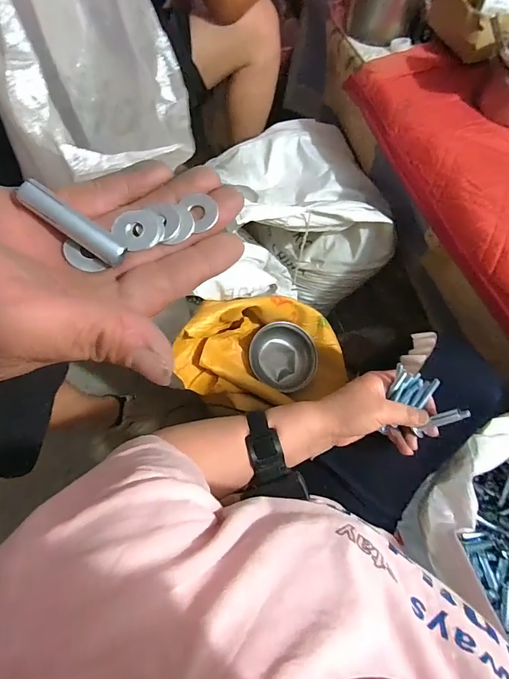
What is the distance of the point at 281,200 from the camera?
798mm

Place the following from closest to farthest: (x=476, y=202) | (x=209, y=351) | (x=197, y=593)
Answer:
(x=197, y=593) < (x=476, y=202) < (x=209, y=351)

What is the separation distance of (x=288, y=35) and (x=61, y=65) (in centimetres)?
74.3

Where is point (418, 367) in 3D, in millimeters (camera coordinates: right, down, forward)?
(194, 31, 463)

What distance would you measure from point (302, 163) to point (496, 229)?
40.4 centimetres

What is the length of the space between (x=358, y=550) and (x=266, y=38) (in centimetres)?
91.6

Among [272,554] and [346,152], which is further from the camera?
[346,152]

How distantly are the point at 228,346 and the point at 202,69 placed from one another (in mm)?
593

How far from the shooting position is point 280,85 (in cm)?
96.3

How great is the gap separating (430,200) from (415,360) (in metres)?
0.301

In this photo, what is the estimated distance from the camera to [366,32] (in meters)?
0.708

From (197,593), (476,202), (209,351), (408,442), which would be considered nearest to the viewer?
(197,593)

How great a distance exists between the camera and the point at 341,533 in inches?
11.27

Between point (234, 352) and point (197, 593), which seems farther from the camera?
point (234, 352)

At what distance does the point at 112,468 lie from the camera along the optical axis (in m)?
0.321

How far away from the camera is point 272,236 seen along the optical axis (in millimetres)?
873

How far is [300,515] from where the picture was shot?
293 mm

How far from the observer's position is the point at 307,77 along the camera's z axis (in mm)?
930

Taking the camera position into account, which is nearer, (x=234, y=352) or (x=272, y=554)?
(x=272, y=554)

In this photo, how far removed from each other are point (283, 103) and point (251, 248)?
53.2 cm

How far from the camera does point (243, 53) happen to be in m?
0.779

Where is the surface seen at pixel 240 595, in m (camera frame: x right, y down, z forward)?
(-0.008, 0.138, 0.214)

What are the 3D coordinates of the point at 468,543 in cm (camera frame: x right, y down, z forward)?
(32.2, 30.6, 60.6)
